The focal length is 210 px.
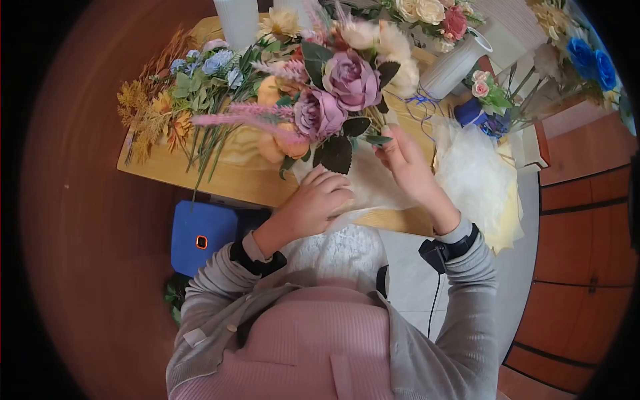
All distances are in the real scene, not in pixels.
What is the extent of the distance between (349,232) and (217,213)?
450 millimetres

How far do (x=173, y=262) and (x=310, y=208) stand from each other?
65.1 cm

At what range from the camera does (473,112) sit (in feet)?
1.363

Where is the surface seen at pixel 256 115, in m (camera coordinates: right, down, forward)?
(-0.065, -0.073, 0.154)

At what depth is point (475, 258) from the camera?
26.6 cm

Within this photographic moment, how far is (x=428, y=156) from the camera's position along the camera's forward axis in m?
0.428

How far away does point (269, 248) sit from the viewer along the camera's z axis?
315 millimetres

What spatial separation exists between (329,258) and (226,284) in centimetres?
23.9

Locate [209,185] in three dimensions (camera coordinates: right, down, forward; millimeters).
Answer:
(-248, -32, 356)

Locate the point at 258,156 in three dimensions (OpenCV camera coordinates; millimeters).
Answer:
(-145, -87, 370)

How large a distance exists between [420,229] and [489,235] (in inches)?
9.68

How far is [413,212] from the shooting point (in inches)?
15.85

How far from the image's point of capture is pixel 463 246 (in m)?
0.268

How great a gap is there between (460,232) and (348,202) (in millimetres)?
211

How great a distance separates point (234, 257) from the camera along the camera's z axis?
0.982 feet

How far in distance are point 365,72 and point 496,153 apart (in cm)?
54.5

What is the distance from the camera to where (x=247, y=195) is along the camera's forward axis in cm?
36.7

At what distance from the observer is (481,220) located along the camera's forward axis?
0.393 m
